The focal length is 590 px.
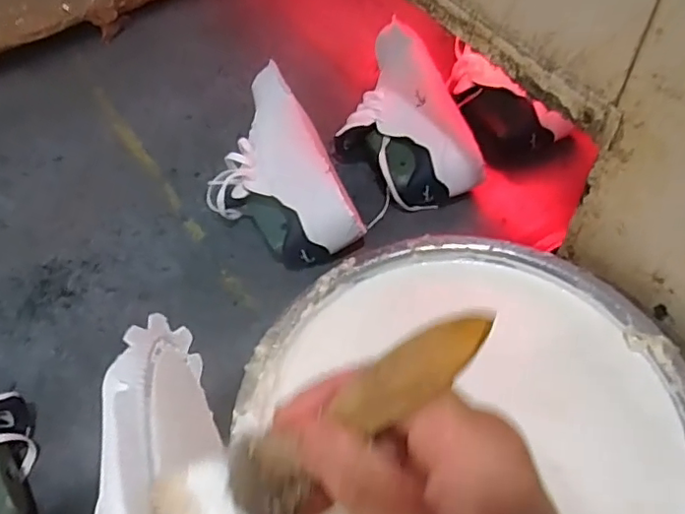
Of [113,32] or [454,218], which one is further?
[113,32]

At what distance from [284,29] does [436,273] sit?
1.813 feet

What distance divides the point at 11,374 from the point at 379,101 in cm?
50.1

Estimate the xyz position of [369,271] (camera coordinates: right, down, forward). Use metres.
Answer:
(0.023, 0.012, 0.507)

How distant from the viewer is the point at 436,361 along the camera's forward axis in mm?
185

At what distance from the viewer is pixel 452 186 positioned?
655 millimetres

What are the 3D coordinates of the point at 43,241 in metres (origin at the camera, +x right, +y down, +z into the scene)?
(-0.361, -0.018, 0.706)

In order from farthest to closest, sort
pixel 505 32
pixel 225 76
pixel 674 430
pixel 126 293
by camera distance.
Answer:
1. pixel 225 76
2. pixel 126 293
3. pixel 505 32
4. pixel 674 430

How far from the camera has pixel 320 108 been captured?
767 mm

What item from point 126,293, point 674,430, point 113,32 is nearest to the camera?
point 674,430

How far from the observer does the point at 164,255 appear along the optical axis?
68.3cm

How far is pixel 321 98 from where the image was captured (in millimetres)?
778

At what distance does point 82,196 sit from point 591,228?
0.596 m

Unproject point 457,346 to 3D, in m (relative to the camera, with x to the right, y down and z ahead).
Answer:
(0.036, 0.028, 0.183)

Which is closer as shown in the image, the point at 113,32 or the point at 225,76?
the point at 225,76

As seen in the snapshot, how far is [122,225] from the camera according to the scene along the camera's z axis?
27.97 inches

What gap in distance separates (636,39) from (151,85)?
684mm

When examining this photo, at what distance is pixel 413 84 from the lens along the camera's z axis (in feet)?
2.348

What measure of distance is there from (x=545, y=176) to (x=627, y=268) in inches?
10.28

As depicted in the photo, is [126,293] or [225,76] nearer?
[126,293]

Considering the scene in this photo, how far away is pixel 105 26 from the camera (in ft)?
3.060

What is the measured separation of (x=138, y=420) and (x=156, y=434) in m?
0.010

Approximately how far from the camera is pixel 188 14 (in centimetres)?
96.1
